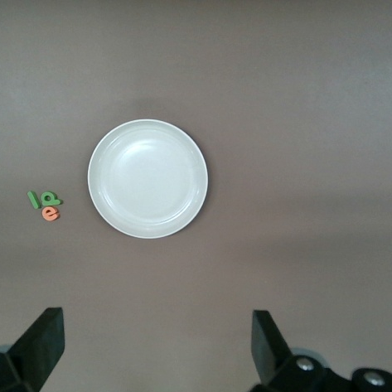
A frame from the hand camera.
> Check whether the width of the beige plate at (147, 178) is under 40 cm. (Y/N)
Y.
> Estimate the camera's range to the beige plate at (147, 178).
About 55.1 cm.
